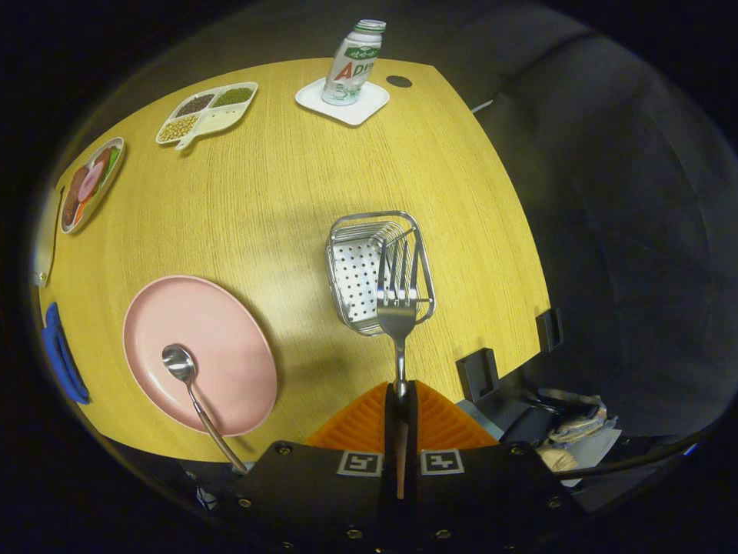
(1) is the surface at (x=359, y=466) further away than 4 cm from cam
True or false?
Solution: true
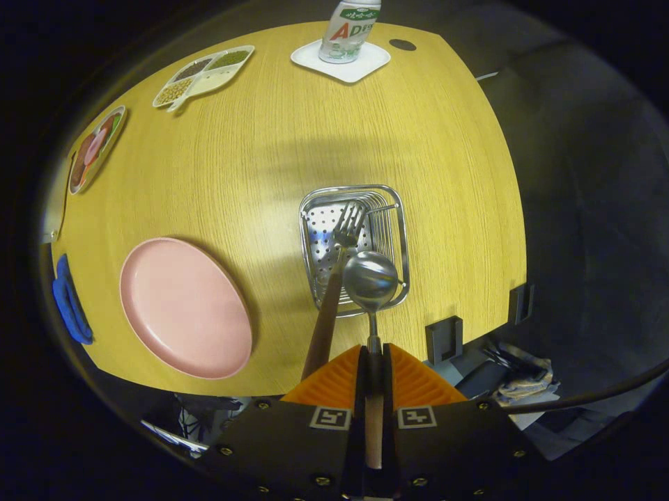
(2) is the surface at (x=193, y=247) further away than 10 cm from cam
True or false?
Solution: true
